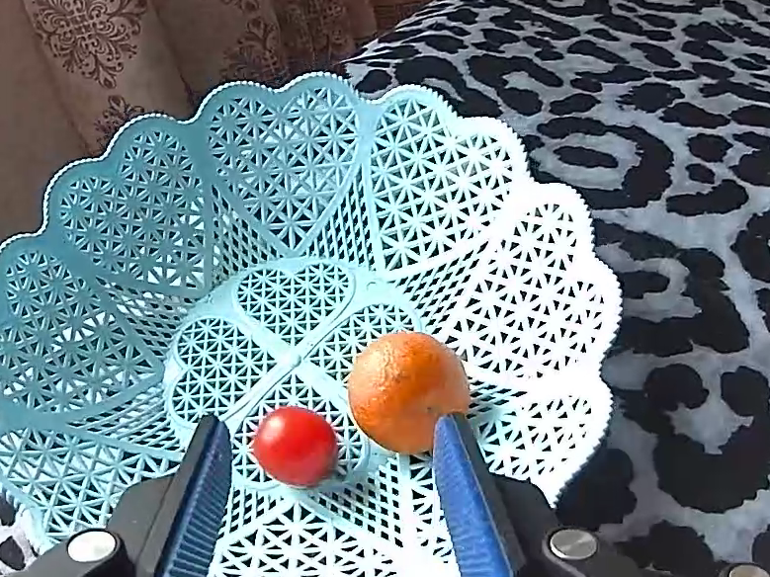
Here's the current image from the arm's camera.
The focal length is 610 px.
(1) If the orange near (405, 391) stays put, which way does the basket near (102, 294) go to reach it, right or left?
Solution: right
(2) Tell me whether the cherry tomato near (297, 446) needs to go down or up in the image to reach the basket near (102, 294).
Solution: up
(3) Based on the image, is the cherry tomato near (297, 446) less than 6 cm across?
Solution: yes
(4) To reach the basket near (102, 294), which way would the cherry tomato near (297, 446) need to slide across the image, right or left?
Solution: left
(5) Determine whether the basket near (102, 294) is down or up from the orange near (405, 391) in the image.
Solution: up
